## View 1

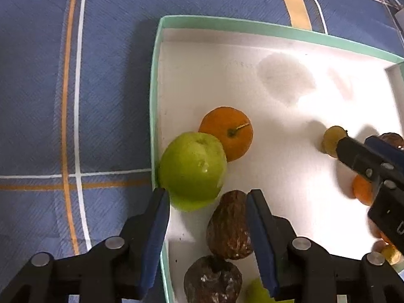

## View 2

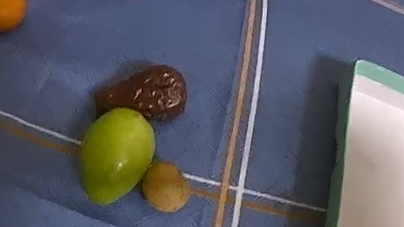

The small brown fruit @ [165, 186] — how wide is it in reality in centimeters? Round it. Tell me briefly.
The real-world width of the small brown fruit @ [165, 186] is close to 3 cm.
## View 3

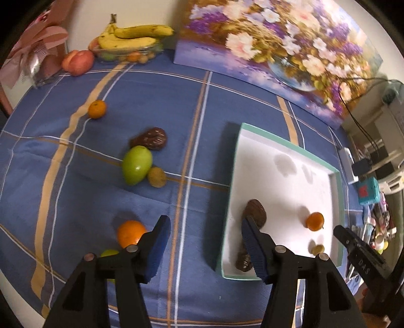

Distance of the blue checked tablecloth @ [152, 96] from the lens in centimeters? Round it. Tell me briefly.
Looking through the camera, the blue checked tablecloth @ [152, 96] is about 25 cm away.
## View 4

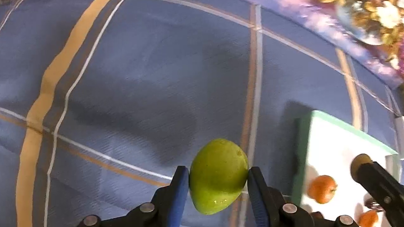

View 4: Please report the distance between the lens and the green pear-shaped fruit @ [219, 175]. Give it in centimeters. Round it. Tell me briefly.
From where the picture was taken, the green pear-shaped fruit @ [219, 175] is about 11 cm away.
